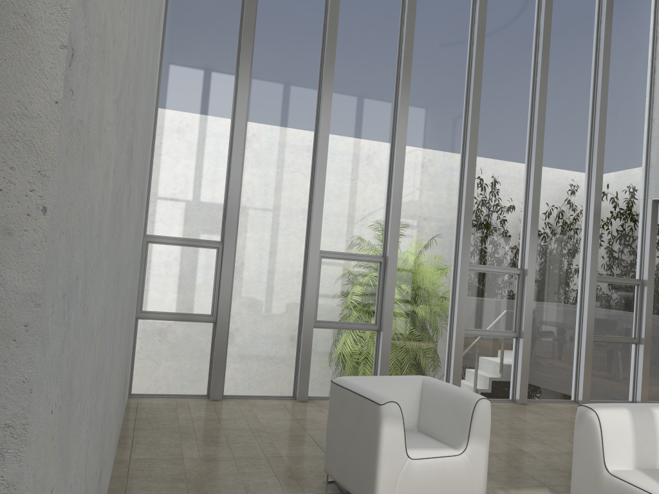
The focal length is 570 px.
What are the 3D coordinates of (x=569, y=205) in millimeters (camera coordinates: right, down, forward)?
(3054, -527, 7252)

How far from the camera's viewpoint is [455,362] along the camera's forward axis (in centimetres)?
662

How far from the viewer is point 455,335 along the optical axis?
663cm

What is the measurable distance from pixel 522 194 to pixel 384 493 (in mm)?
4830

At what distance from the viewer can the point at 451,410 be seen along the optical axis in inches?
144

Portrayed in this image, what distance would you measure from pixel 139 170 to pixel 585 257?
5.80m

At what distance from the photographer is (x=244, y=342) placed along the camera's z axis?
603 centimetres

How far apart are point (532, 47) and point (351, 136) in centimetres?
270

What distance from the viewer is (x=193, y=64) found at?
5.94 meters

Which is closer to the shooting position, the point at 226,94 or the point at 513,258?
the point at 226,94

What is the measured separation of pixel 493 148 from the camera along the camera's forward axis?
6946 millimetres

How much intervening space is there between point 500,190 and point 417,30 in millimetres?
2147

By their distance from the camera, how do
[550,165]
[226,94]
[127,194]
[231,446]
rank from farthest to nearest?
[550,165] → [226,94] → [231,446] → [127,194]

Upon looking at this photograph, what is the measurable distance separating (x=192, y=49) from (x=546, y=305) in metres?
5.13

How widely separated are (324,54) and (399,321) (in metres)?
3.12

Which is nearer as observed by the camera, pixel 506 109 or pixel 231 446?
pixel 231 446

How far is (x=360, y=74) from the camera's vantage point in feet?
21.2

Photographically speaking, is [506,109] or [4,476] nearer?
[4,476]

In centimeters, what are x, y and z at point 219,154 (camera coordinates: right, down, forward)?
(-116, -97, 600)

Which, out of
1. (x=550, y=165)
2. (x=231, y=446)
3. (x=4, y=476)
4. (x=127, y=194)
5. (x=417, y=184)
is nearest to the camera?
(x=4, y=476)

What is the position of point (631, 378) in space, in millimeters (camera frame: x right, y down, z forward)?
(3962, 1726, 7483)

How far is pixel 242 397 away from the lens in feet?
19.7

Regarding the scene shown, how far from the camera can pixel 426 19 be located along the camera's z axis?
6717 mm
